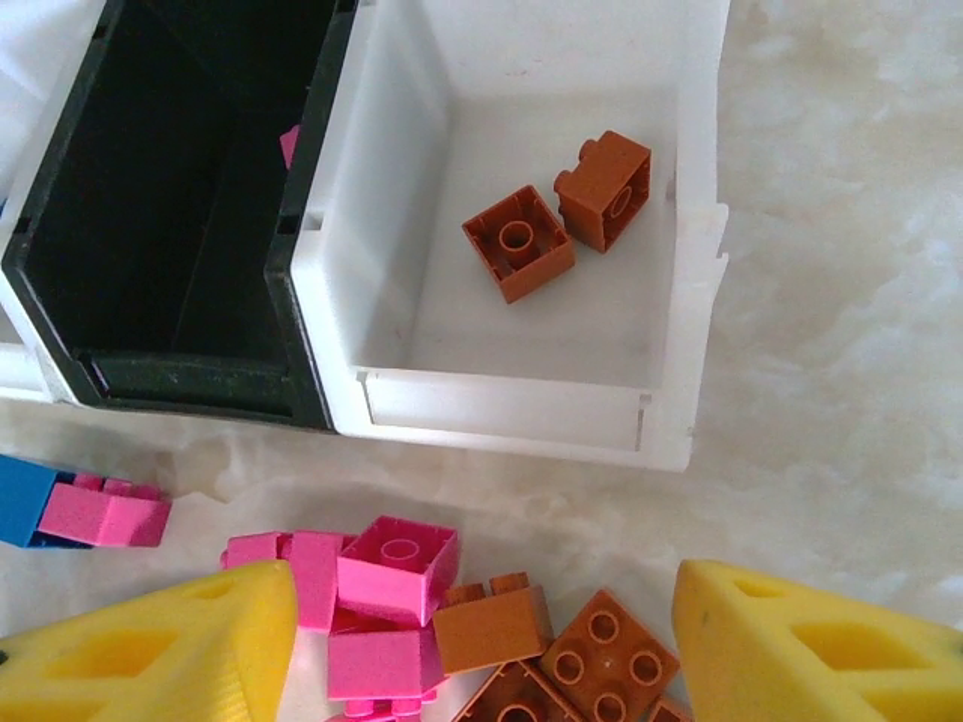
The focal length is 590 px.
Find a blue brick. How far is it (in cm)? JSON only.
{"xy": [27, 482], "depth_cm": 24.0}
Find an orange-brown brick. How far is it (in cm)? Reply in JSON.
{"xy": [503, 627], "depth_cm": 17.8}
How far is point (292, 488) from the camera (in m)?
0.245
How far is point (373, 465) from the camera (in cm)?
23.9
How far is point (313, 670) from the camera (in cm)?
22.0
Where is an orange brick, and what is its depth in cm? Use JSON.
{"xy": [604, 194], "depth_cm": 21.2}
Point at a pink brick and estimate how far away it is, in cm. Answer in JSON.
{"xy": [396, 572], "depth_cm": 18.8}
